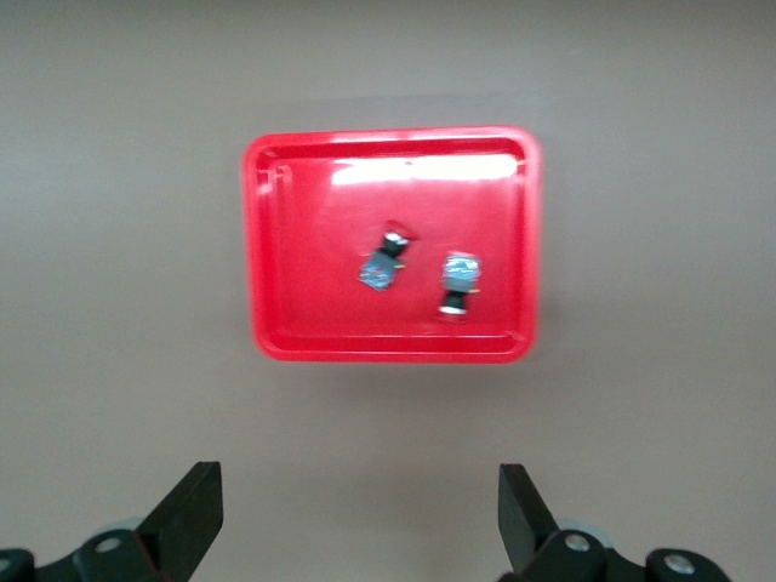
Prompt: Range to the red tray (inches)? Leave out the unit.
Response: 22.1

Prompt: In the real world, how wide is the red tray (inches)? Leave out the unit.
Response: 13.1

